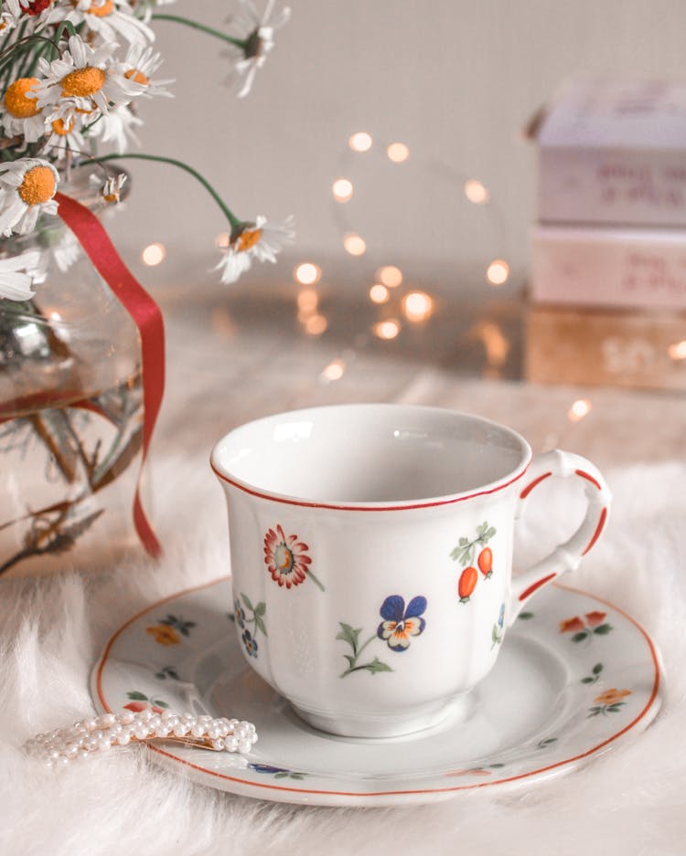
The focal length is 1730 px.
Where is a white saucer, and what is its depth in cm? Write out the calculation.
Position in the image: (311, 766)
Endpoints: (96, 702), (659, 706)
Span in the image = √((659 − 96)² + (706 − 702)²) = 563 px
Real span ≈ 15.4 cm
Distance from the camera = focal length × real span / span in the image = 1730 × 15.4 / 563 = 47.3 cm
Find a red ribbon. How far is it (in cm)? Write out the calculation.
Position in the image: (145, 330)
Endpoints: (85, 206), (159, 554)
Span in the image = √((159 − 85)² + (554 − 206)²) = 356 px
Real span ≈ 11.1 cm
Distance from the camera = focal length × real span / span in the image = 1730 × 11.1 / 356 = 53.9 cm
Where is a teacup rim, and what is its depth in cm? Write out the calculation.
Position in the image: (374, 506)
Endpoints: (209, 465), (530, 462)
Span in the image = √((530 − 209)² + (465 − 462)²) = 321 px
Real span ≈ 8.3 cm
Distance from the camera = focal length × real span / span in the image = 1730 × 8.3 / 321 = 44.7 cm
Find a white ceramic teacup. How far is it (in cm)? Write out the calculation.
Position in the image: (384, 555)
Endpoints: (241, 646), (560, 451)
Span in the image = √((560 − 241)² + (646 − 451)²) = 374 px
Real span ≈ 9.9 cm
Distance from the camera = focal length × real span / span in the image = 1730 × 9.9 / 374 = 45.8 cm
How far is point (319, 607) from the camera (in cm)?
45.1
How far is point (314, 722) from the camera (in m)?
0.47
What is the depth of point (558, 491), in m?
0.63
